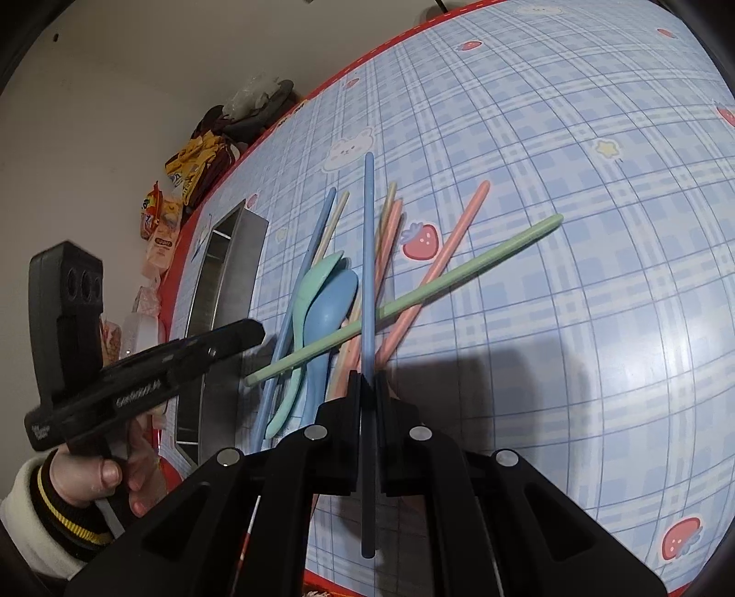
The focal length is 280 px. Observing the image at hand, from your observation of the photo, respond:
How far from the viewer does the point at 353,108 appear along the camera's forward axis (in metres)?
0.276

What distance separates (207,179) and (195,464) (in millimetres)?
821

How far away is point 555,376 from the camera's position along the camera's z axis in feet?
0.327

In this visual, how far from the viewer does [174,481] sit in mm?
341

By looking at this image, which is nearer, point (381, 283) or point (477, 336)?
point (477, 336)

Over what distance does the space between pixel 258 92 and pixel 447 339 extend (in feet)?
3.542

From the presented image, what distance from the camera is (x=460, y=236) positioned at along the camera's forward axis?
0.146 m

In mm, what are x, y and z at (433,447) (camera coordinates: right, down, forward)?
(19, 40, 72)

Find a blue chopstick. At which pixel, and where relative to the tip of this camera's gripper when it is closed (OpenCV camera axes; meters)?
[369, 257], offset (0.001, -0.063, 0.024)

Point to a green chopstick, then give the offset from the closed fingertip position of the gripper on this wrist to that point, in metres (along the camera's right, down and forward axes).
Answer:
(460,280), offset (0.048, -0.050, 0.013)

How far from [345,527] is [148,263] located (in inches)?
34.38

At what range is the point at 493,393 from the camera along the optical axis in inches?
4.55

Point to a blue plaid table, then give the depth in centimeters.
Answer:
[574,284], 10.3 centimeters

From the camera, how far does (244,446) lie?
223mm

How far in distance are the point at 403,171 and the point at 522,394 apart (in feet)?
0.549

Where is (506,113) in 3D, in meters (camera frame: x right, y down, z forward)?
(0.099, -0.136, 0.147)

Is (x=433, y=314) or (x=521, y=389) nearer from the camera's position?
(x=521, y=389)

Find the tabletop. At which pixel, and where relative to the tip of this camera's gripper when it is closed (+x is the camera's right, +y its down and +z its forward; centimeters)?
(574, 229), offset (10.2, -7.4, -2.2)

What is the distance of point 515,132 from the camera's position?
0.458ft

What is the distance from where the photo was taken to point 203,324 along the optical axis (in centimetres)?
30.7

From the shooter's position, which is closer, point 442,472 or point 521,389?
point 442,472
